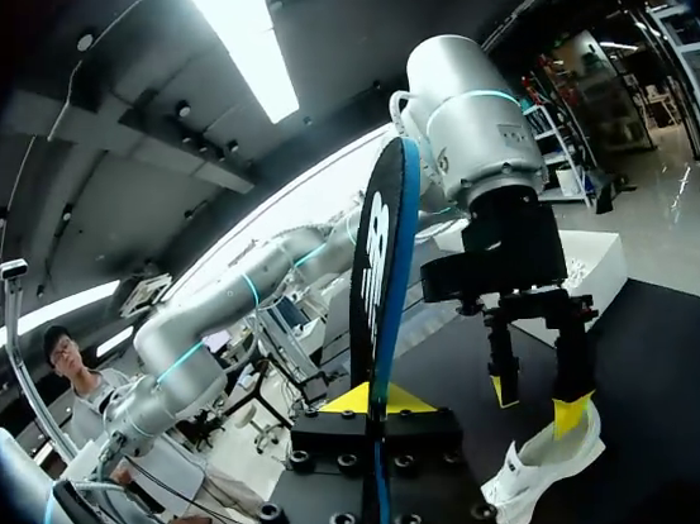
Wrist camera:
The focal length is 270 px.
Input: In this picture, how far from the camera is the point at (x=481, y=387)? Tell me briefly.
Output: Measured from the camera, the point at (x=481, y=387) is 52.0 centimetres away.
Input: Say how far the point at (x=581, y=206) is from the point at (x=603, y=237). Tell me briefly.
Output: The point at (x=603, y=237) lies at a distance from the point at (x=581, y=206) of about 308.5 centimetres.
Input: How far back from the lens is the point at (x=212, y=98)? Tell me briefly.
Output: The camera is separated from the point at (x=212, y=98) by 227.0 centimetres.
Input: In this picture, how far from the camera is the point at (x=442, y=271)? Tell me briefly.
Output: The z-distance from the camera to the point at (x=442, y=271) is 18.4 centimetres.
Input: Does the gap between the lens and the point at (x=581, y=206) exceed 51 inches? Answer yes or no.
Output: yes
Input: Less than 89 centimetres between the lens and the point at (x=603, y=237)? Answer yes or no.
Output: yes
